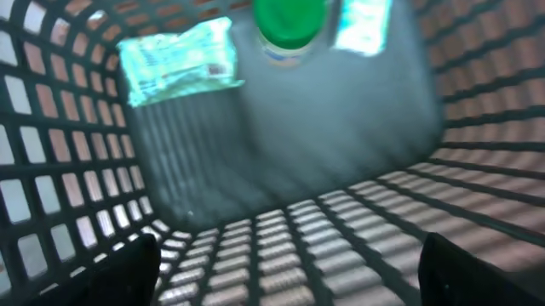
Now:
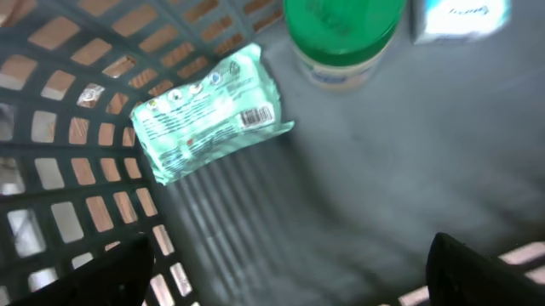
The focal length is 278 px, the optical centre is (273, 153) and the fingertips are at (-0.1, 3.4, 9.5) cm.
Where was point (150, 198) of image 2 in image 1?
[122, 114]
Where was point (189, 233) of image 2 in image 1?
[146, 148]
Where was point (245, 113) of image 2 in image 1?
[210, 65]
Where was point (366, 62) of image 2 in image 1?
[297, 50]
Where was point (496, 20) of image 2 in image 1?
[377, 47]
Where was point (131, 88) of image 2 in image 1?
[126, 24]
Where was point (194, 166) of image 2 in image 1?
[163, 96]
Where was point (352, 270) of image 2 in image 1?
[262, 190]
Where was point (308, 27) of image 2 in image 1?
[266, 17]
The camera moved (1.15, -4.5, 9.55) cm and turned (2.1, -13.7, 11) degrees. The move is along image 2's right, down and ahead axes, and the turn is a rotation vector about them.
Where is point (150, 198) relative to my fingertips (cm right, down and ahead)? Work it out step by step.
Match in image 1: (122, 114)
Lens distortion: small
With the camera's turn undone = (122, 114) rotated by (-2.1, 13.7, -11) degrees = (196, 148)
Parallax in y = 148 - 198 = -50 px
Pixels from centre = 148 - 153 = -5 px
Depth = (focal length * move down - pixels from centre * move ahead) / parallax = (278 * (-4.5) - (-5) * 9.55) / (-50) = (-1251 - (-47.75)) / (-50) = -1203.25 / (-50) = 24.1 cm
Right of the camera = (x - centre x) * depth / focal length = (150 - 273) * 24.1 / 278 = -10.7 cm
Down from the camera = (y - centre y) * depth / focal length = (198 - 153) * 24.1 / 278 = 3.9 cm
From the fingertips = (right, down, depth) - fingertips = (-10.7, 3.9, 24.1) - (-0.1, 3.4, 9.5) = (-10.6, 0.5, 14.6) cm
Would the fingertips close on that exact spot? no
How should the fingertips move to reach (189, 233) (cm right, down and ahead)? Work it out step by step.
Match in image 1: (146, 148)
Lens distortion: small
With the camera's turn undone = (146, 148) rotated by (-2.1, 13.7, -11) degrees = (221, 175)
Parallax in y = 175 - 233 = -58 px
Pixels from centre = 175 - 153 = 22 px
Depth = (focal length * move down - pixels from centre * move ahead) / parallax = (278 * (-4.5) - 22 * 9.55) / (-58) = (-1251 - 210.1) / (-58) = -1461.1 / (-58) = 25.2 cm
Right of the camera = (x - centre x) * depth / focal length = (189 - 273) * 25.2 / 278 = -7.6 cm
Down from the camera = (y - centre y) * depth / focal length = (233 - 153) * 25.2 / 278 = 7.3 cm
From the fingertips = (right, down, depth) - fingertips = (-7.6, 7.3, 25.2) - (-0.1, 3.4, 9.5) = (-7.5, 3.9, 15.7) cm
Would the fingertips close on that exact spot? no
